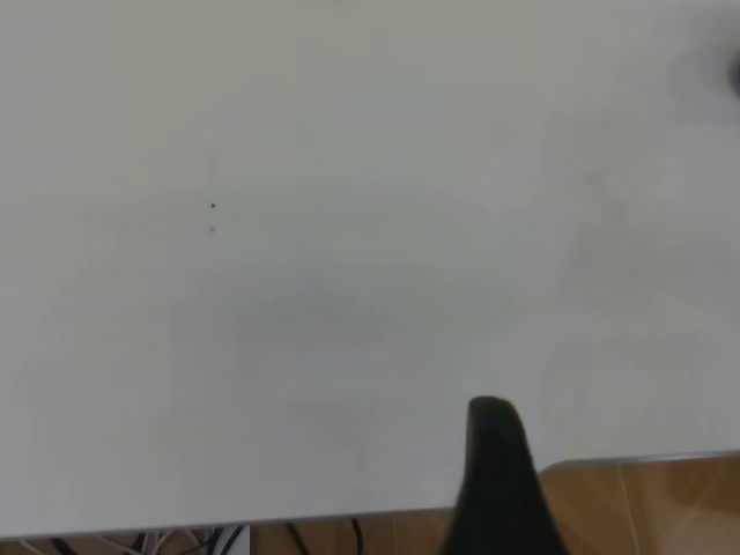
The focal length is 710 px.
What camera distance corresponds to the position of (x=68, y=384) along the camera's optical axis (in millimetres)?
486

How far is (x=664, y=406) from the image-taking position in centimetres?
48.7

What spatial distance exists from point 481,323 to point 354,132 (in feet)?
0.63

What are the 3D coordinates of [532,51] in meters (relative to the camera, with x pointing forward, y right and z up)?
(0.618, 0.134, 0.204)

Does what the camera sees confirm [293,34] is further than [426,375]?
Yes

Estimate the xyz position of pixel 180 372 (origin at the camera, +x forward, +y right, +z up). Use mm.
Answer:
(491, -136, -60)

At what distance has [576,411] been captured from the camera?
48.4 cm

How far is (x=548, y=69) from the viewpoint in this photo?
0.61 metres

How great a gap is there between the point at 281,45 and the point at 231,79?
0.179 feet

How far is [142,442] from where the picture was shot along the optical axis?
1.544ft

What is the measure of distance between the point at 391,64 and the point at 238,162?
16.0cm

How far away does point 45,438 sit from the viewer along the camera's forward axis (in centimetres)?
47.1

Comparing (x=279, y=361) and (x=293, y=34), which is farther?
(x=293, y=34)

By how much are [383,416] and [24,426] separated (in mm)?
237

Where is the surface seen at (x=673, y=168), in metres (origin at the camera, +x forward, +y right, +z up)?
(0.569, 0.235, 0.094)

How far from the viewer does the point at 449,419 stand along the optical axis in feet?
0.38

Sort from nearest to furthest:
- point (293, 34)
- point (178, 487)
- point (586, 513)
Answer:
point (178, 487) < point (293, 34) < point (586, 513)

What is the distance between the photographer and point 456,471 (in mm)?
101

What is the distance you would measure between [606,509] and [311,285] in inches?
47.50

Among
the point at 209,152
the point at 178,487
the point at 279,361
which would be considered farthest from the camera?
the point at 209,152

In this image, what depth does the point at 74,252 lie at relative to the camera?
1.733 feet

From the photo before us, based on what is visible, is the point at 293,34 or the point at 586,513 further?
the point at 586,513

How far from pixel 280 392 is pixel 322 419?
34 millimetres
